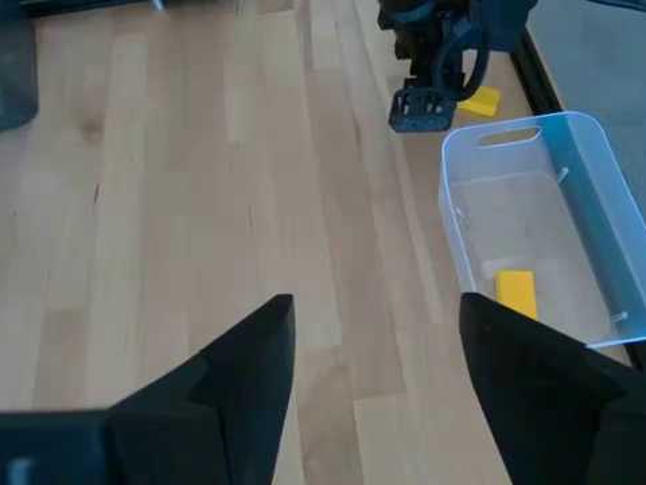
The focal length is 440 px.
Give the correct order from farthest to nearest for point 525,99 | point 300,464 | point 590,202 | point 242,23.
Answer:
point 242,23, point 525,99, point 590,202, point 300,464

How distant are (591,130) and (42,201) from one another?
54.6 cm

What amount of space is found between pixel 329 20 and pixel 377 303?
1.186ft

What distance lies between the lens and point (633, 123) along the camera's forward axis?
134.6 cm

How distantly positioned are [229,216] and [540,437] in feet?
1.332

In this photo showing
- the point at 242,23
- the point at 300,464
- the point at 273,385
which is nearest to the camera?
the point at 273,385

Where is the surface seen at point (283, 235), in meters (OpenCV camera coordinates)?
(-0.039, -0.007, 0.438)

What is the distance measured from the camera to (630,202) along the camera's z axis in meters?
0.365

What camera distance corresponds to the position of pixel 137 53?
0.549 metres

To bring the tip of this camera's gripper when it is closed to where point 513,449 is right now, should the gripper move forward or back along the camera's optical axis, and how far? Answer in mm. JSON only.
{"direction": "back", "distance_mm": 27}

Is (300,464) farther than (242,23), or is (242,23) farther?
(242,23)

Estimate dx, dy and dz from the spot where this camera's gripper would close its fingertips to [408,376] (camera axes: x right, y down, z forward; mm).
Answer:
(59, 97, 268)

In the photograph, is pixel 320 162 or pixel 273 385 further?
pixel 320 162

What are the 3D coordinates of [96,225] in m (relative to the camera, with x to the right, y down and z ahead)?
(-0.235, -0.017, 0.461)

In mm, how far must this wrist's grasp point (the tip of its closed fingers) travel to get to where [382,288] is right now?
303

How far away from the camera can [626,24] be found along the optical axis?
1.476m

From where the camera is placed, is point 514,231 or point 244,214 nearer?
point 514,231

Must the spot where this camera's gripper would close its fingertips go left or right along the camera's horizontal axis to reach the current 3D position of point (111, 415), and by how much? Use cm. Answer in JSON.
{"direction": "left", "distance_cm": 3.2}

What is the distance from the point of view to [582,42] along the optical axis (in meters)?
1.468

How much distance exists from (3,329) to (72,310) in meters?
0.067

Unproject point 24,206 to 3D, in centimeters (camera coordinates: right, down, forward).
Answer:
(-31.9, -3.8, 47.8)

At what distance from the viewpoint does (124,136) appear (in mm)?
502

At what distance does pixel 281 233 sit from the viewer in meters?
0.439

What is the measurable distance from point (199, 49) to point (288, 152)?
0.194 m

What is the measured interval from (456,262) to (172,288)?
0.270 meters

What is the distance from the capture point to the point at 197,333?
0.409 meters

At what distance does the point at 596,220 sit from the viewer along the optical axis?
396 millimetres
